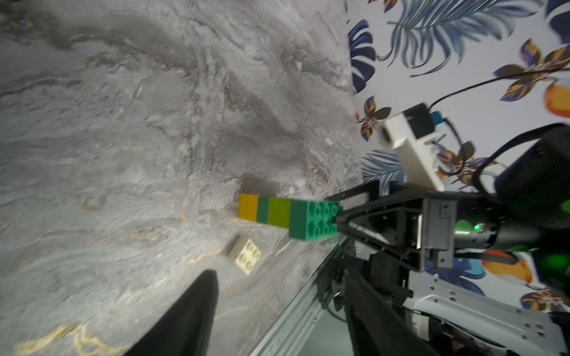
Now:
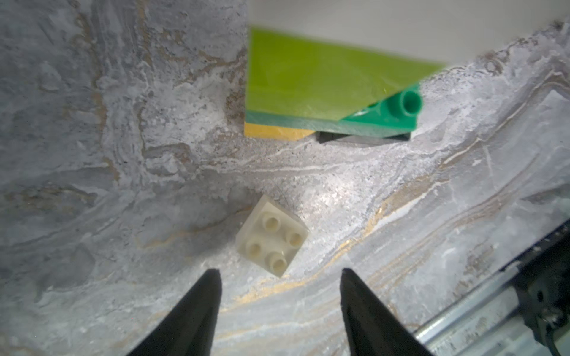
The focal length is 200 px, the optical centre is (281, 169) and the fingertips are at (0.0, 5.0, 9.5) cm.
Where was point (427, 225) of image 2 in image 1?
[291, 254]
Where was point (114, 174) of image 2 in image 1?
[183, 221]
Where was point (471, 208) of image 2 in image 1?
[305, 246]
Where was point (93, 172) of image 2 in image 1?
[173, 219]
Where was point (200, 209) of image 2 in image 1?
[214, 242]
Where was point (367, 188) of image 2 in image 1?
[275, 236]
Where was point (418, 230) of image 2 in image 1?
[289, 256]
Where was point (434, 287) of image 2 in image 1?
[292, 284]
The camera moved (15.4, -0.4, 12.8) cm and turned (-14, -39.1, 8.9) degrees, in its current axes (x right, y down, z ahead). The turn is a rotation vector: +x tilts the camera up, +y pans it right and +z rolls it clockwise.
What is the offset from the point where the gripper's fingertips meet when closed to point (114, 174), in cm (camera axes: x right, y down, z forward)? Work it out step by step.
Same point in image 1: (183, 221)
Lens distortion: small
With the camera's turn undone = (183, 221) rotated by (14, 39.1, -8.9) degrees = (333, 170)
Parallax in x = 333 - 114 = 219 px
Pixels from centre = 333 - 281 = 52 px
Depth = (focal length * move right - pixels from centre * move ahead) / parallax = (200 * 15.4 - 52 * 12.8) / 219 = (3080 - 665.6) / 219 = 2414.4 / 219 = 11.0 cm
Right of the camera = (x - centre x) * depth / focal length = (114 - 281) * 11.0 / 200 = -9.2 cm
Down from the camera = (y - centre y) * depth / focal length = (174 - 169) * 11.0 / 200 = 0.3 cm
Offset = (right, down, depth) - fingertips = (-9.2, 0.3, 11.0) - (0.0, 5.0, 9.5) = (-9.2, -4.7, 1.5) cm
Is that point where the fingertips would close? no
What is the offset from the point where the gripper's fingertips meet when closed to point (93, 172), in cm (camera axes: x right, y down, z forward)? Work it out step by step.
Same point in image 1: (173, 219)
Lens distortion: small
With the camera's turn undone = (173, 219) rotated by (14, 39.1, -8.9) degrees = (324, 169)
Parallax in x = 324 - 93 = 231 px
Pixels from centre = 324 - 281 = 43 px
Depth = (focal length * move right - pixels from centre * move ahead) / parallax = (200 * 15.4 - 43 * 12.8) / 231 = (3080 - 550.4) / 231 = 2529.6 / 231 = 11.0 cm
Right of the camera = (x - centre x) * depth / focal length = (93 - 281) * 11.0 / 200 = -10.3 cm
Down from the camera = (y - centre y) * depth / focal length = (172 - 169) * 11.0 / 200 = 0.2 cm
Offset = (right, down, depth) - fingertips = (-10.3, 0.2, 11.0) - (0.0, 5.0, 9.5) = (-10.3, -4.8, 1.5) cm
Is that point where the fingertips would close? no
